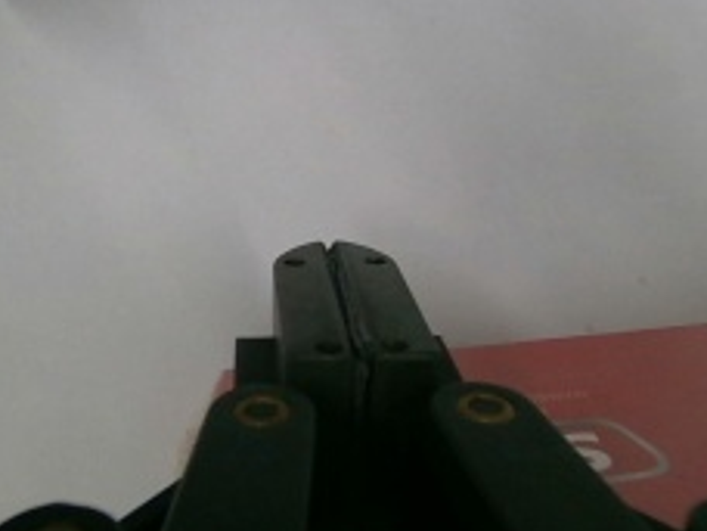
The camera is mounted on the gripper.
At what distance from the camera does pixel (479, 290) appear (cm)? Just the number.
14.1
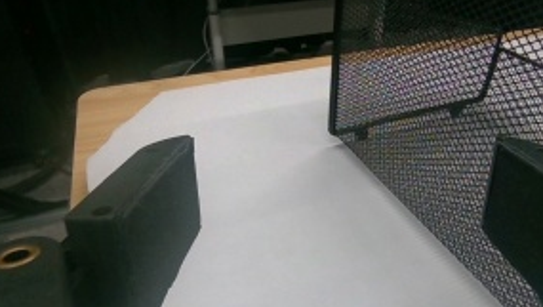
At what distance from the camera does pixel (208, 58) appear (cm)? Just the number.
194.8
